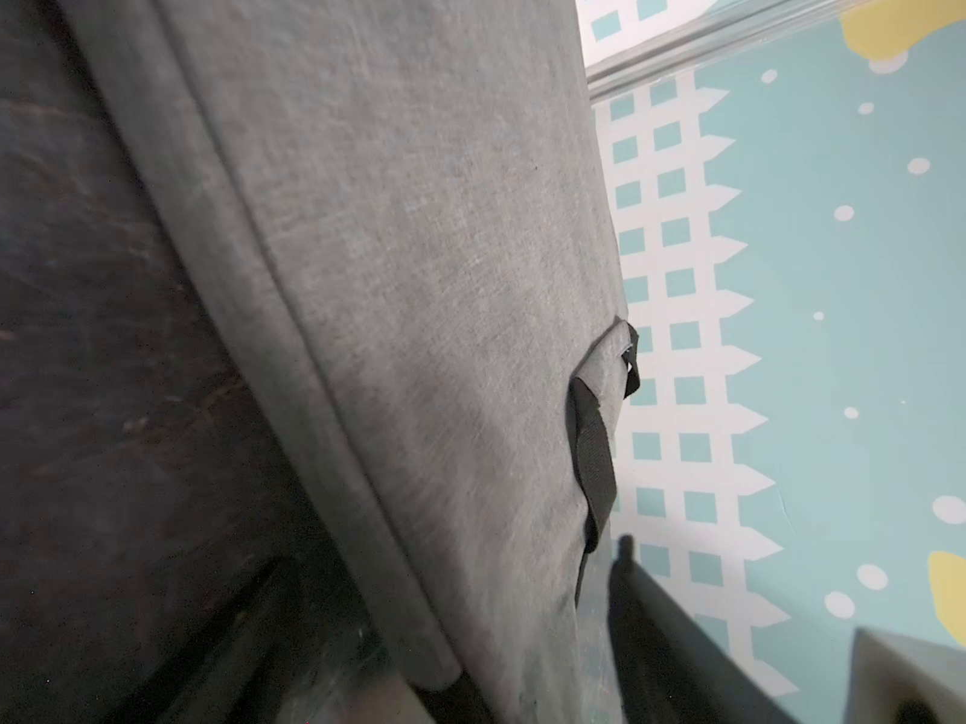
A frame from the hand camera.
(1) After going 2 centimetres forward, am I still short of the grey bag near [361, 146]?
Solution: yes
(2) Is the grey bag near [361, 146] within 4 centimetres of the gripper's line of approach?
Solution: no
